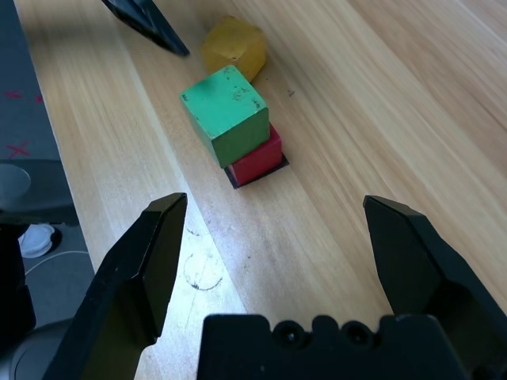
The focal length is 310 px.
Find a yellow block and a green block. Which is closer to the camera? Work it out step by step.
Yellow block: at (234, 47), depth ≈ 25.6 cm
Green block: at (226, 113), depth ≈ 18.8 cm
Comparison: 18.8 < 25.6
Closer: green block
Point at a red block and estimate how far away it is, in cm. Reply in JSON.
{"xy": [257, 158], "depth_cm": 22.7}
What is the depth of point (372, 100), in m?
0.269
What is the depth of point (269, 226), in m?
0.237
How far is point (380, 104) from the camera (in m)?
0.266
